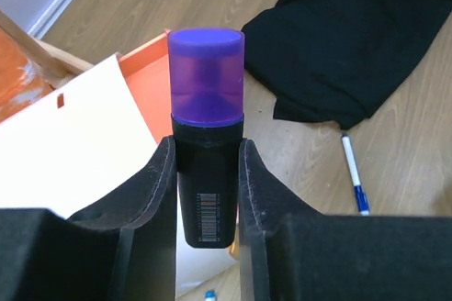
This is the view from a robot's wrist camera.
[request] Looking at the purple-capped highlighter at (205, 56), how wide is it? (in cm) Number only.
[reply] 2.5
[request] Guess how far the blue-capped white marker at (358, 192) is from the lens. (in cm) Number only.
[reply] 45.7
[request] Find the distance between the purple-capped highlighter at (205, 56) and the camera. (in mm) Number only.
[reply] 116
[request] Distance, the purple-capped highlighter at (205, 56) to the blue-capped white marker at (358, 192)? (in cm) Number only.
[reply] 40.5
